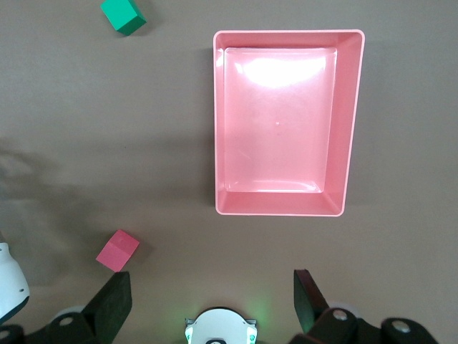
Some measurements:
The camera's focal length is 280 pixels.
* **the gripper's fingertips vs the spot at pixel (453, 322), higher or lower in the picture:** higher
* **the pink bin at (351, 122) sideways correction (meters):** 0.223 to the right
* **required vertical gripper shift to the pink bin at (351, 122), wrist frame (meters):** 0.111 up
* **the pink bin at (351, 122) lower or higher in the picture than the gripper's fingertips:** higher
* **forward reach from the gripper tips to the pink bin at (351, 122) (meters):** 0.329
